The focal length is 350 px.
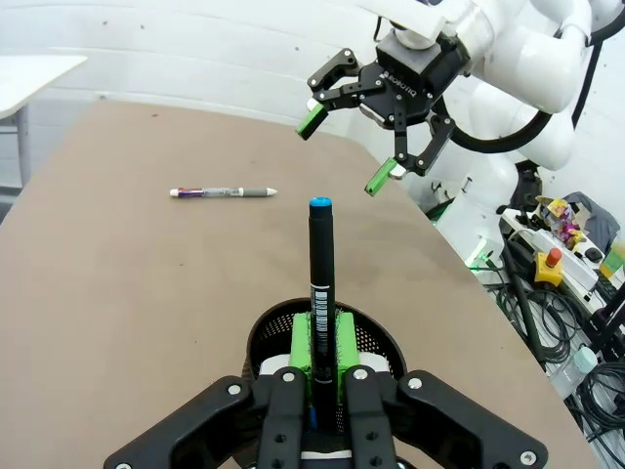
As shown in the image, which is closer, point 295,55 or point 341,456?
point 341,456

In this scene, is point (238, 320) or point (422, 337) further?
point (422, 337)

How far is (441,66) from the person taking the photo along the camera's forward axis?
0.903 feet

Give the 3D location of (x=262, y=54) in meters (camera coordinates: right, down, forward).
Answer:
(-0.203, -0.754, 1.303)

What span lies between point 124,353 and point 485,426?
23.5 cm

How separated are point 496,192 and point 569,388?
0.40m

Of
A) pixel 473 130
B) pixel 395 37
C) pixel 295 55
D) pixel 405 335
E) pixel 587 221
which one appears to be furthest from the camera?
pixel 587 221

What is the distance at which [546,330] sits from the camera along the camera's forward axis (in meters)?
0.65

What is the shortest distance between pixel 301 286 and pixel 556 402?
0.32m

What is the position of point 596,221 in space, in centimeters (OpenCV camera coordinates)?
(175.3, -10.8, 167.7)

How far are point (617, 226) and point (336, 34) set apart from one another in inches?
78.97

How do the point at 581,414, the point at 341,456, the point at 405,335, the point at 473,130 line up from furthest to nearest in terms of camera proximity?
the point at 473,130 → the point at 581,414 → the point at 405,335 → the point at 341,456

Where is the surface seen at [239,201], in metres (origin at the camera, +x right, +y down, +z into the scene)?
(-0.088, -0.045, 0.426)

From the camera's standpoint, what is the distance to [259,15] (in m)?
1.20

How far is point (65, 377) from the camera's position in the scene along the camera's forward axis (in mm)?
187

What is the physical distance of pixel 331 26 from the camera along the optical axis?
1.30m

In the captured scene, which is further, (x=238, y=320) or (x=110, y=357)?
(x=238, y=320)

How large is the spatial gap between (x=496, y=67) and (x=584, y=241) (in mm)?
1158

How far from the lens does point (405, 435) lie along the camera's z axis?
9.8 cm

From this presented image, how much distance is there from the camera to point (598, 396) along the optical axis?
0.51 meters

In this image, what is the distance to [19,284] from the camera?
0.731ft

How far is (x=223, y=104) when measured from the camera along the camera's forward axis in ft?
4.53

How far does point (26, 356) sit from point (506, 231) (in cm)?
113.9
